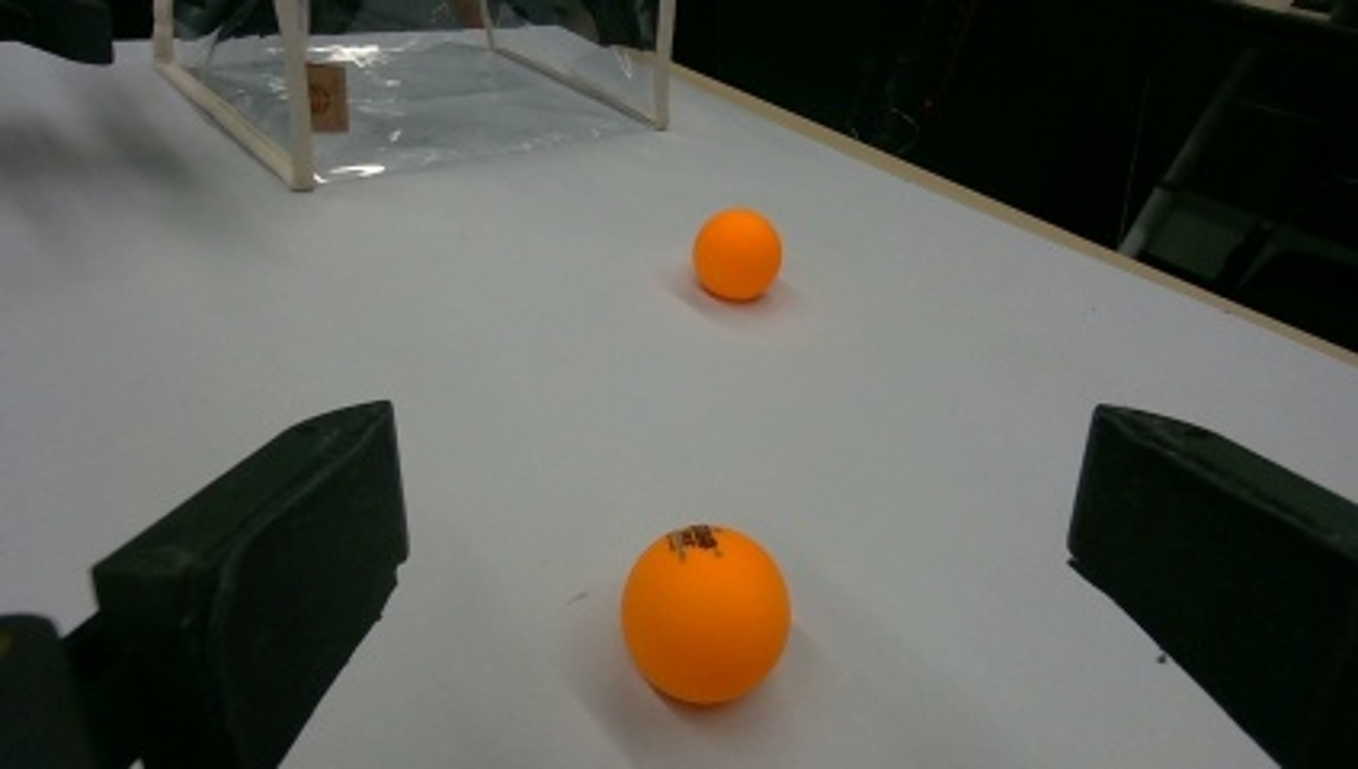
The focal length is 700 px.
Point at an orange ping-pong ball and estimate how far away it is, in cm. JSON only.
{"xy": [706, 594], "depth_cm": 15.0}
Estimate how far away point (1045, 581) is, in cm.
21.4
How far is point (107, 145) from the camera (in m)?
0.347
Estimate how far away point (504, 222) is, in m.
0.344
